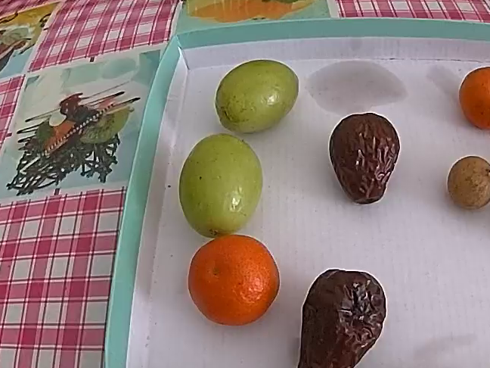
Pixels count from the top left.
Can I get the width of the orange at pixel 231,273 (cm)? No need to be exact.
Maybe 4 cm.
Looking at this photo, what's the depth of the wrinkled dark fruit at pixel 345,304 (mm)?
172 mm.
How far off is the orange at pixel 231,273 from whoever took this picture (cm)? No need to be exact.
It's about 18 cm away.
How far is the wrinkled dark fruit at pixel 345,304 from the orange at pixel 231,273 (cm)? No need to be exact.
Roughly 5 cm in a straight line.
